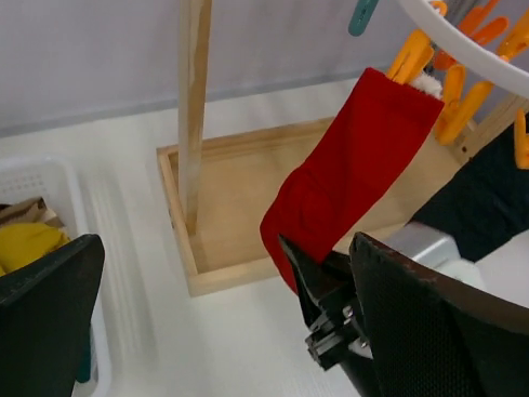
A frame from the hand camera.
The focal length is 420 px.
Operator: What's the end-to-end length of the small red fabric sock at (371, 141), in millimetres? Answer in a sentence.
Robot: The estimated length of the small red fabric sock at (371, 141) is 177 millimetres.
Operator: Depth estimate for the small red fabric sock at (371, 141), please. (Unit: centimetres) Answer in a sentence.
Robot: The camera sees the small red fabric sock at (371, 141) at a depth of 28.8 centimetres.
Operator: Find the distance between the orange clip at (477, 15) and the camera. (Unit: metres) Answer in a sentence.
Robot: The orange clip at (477, 15) sits 0.314 metres from the camera.
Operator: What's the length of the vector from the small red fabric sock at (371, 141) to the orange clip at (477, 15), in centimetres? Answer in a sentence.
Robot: As the crow flies, the small red fabric sock at (371, 141) to the orange clip at (477, 15) is 13.6 centimetres.
